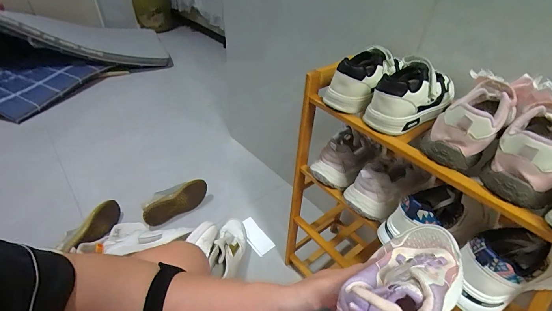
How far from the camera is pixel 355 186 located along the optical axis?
22.96 inches

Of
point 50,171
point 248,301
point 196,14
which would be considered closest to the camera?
point 248,301

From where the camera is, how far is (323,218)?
0.82 m

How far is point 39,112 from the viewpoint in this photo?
1621mm

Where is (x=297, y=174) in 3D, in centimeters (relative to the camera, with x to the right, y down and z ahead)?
(5.2, 4.7, 71.0)

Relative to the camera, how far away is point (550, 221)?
13.38 inches

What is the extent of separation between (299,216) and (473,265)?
45.0 cm

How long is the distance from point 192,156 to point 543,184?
4.764 feet

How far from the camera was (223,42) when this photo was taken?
2.58 m

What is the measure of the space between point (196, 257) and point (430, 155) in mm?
383

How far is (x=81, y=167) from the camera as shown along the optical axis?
153.1cm

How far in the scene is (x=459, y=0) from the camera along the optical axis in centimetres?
60.9

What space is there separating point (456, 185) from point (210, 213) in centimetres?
93.2

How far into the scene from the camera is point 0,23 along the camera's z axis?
156.9 centimetres

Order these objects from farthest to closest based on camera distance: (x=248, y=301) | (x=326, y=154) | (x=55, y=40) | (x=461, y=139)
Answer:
(x=55, y=40)
(x=326, y=154)
(x=461, y=139)
(x=248, y=301)

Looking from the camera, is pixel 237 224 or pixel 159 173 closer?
pixel 237 224

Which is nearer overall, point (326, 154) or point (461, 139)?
point (461, 139)

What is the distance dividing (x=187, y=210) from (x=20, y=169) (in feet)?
3.81

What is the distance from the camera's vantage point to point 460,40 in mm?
657

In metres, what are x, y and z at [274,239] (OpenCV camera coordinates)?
(-0.008, 0.365, 1.249)

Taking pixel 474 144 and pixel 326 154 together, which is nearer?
pixel 474 144

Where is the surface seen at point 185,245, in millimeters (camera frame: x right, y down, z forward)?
(-136, 134, 431)

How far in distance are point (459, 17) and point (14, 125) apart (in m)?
2.05
